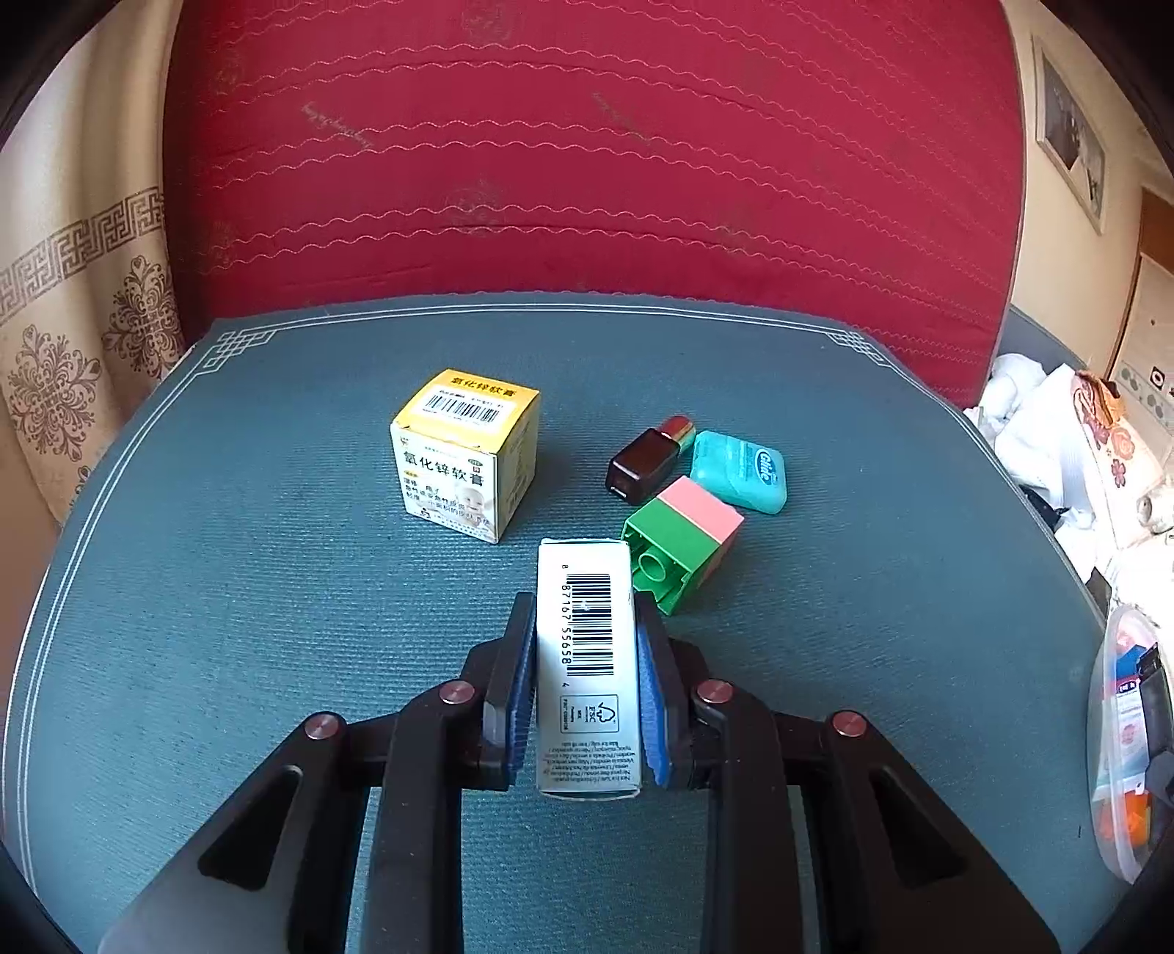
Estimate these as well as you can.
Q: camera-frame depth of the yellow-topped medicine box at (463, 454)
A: Depth: 15.7 cm.
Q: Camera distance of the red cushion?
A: 39.4 cm or so.
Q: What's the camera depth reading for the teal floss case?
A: About 21.1 cm.
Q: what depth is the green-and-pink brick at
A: Maybe 15.8 cm.
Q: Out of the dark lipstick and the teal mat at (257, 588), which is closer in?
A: Should be the teal mat.
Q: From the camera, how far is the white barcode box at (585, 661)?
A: I'd estimate 9.8 cm.
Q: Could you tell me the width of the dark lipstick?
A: 2.4 cm or so.
